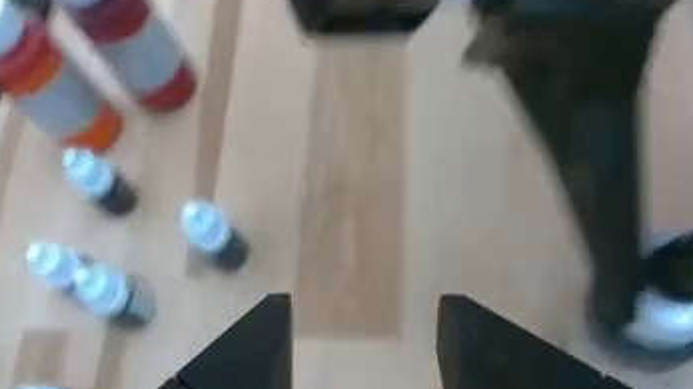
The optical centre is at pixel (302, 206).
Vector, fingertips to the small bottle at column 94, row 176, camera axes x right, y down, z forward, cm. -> [-10.4, -3.3, 18.0]
